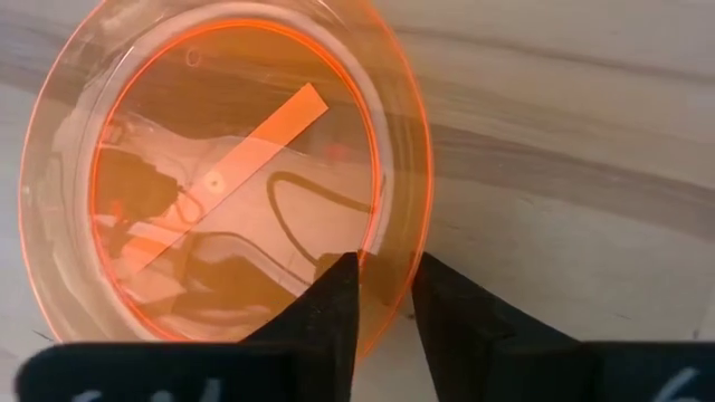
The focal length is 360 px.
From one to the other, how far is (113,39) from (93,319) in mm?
115

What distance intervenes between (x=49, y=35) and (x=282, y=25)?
4.62 inches

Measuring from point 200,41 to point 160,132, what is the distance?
0.038m

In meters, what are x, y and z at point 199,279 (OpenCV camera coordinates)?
(-0.056, 0.028, 0.131)

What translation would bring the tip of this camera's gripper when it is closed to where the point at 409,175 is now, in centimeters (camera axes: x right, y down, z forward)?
(0.6, -2.7, 0.2)

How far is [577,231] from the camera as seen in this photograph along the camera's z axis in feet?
0.322

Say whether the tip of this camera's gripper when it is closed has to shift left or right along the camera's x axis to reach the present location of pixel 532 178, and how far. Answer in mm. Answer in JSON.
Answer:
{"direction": "right", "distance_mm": 40}

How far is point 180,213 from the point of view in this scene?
0.442ft

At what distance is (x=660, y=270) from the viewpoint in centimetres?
9.2

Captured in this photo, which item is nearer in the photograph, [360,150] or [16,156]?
[360,150]

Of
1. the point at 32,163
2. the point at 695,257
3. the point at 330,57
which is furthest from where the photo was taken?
the point at 32,163

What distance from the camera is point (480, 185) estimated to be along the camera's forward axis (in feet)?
0.348

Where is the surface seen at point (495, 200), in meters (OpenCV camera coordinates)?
(0.041, -0.001, 0.105)

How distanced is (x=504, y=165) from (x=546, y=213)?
0.018m

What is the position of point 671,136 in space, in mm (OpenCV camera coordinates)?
(82, -17, 93)

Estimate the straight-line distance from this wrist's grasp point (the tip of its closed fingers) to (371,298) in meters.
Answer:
0.013

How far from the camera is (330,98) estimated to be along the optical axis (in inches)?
4.73

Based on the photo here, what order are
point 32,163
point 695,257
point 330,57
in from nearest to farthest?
point 695,257, point 330,57, point 32,163

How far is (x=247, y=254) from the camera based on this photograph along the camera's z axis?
12.6cm

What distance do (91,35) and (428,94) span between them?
0.148 m

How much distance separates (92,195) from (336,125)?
0.109 metres

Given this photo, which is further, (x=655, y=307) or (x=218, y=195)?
(x=218, y=195)

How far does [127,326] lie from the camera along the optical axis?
0.139 metres

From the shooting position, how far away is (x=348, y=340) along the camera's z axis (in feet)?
0.238

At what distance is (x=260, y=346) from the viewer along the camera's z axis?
1.37 inches

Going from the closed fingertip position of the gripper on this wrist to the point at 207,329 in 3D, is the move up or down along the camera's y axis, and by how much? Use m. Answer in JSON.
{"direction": "down", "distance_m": 0.027}
